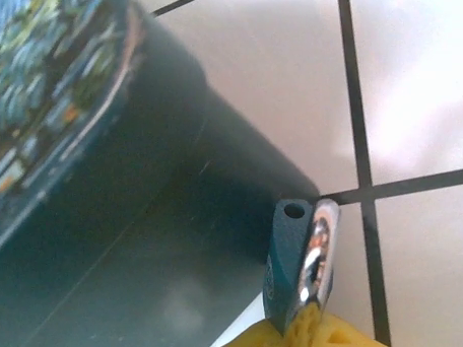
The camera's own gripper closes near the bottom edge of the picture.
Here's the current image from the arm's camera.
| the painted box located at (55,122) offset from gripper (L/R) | Left by 0.03 meters. |
